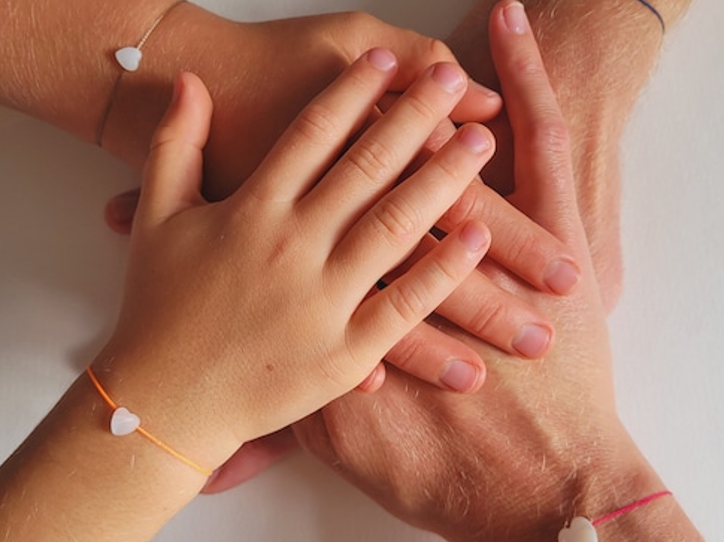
The longest side of the orange cord bracelet at pixel (133, 424) is approximately 1.8 inches.
The bracelet at pixel (581, 539) and the orange cord bracelet at pixel (133, 424) are 5.6 inches apart.
